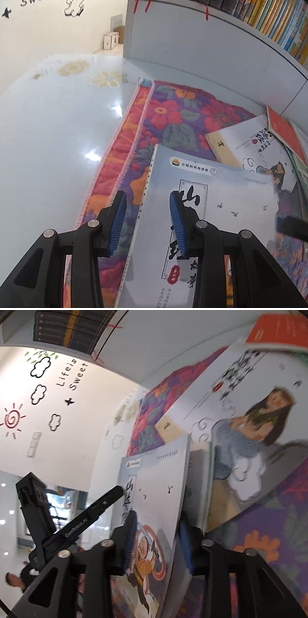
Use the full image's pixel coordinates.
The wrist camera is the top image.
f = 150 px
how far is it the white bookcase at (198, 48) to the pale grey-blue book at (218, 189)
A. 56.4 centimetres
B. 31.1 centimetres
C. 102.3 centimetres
B. 31.1 centimetres
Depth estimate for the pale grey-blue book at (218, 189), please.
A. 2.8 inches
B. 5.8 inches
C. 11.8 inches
B. 5.8 inches
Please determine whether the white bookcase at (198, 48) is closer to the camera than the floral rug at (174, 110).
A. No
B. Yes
A. No
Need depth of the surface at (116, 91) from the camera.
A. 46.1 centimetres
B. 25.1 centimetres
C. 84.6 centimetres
B. 25.1 centimetres
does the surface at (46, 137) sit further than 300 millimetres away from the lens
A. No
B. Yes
A. No
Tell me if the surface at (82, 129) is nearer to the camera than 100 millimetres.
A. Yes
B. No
B. No
